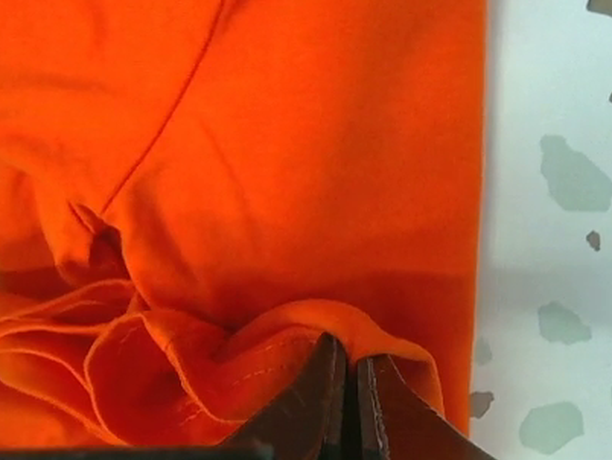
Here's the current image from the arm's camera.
[INFO] farther item, the point at (527, 137) vs the point at (153, 401): The point at (153, 401).
[INFO] the point at (449, 282) depth estimate: 15.3cm.
[INFO] camera range to the point at (483, 235): 15.3cm.
[INFO] the point at (286, 146) depth (from camera): 14.8cm.
[INFO] the point at (527, 137) ↔ the point at (309, 104) distance: 5.2cm.
